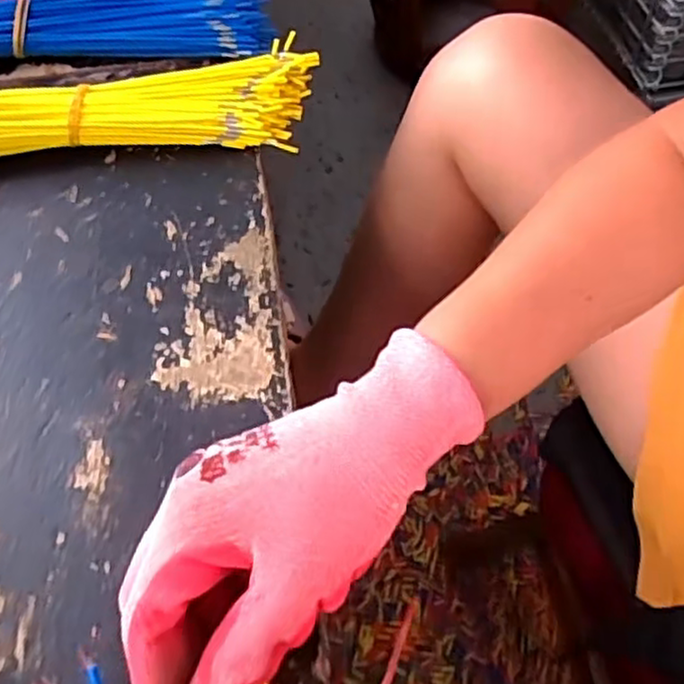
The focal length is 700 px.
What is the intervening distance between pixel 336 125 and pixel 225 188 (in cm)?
76.6

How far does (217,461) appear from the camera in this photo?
0.866ft

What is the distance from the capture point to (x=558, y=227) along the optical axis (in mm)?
308

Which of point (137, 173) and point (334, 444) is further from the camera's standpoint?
point (137, 173)

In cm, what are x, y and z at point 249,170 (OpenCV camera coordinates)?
(-5.6, -10.7, 41.6)

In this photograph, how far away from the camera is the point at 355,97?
1.129 m

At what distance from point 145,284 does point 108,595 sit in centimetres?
14.7

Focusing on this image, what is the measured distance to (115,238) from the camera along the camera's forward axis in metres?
0.396

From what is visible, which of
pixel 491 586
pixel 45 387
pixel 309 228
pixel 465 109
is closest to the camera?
pixel 45 387

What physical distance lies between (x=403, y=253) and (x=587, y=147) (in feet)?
0.568

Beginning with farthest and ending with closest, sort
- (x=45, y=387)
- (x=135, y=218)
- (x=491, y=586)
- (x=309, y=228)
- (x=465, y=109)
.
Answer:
(x=309, y=228) → (x=491, y=586) → (x=465, y=109) → (x=135, y=218) → (x=45, y=387)

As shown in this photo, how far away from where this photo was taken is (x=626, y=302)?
31.5 centimetres

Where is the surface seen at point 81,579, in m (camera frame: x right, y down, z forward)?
(-0.110, 0.094, 0.327)

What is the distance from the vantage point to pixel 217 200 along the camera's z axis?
40.7 cm

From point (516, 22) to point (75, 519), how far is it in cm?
40.1

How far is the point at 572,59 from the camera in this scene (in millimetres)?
442

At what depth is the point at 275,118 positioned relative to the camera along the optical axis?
41.7 cm

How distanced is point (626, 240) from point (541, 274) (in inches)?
1.68

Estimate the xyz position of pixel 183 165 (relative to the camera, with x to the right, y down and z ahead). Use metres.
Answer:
(-0.097, -0.111, 0.419)

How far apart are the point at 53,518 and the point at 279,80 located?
26.8 centimetres

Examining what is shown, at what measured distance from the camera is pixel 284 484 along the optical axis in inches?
9.94

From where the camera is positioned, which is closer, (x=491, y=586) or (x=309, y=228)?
(x=491, y=586)

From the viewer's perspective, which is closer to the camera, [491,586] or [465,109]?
[465,109]
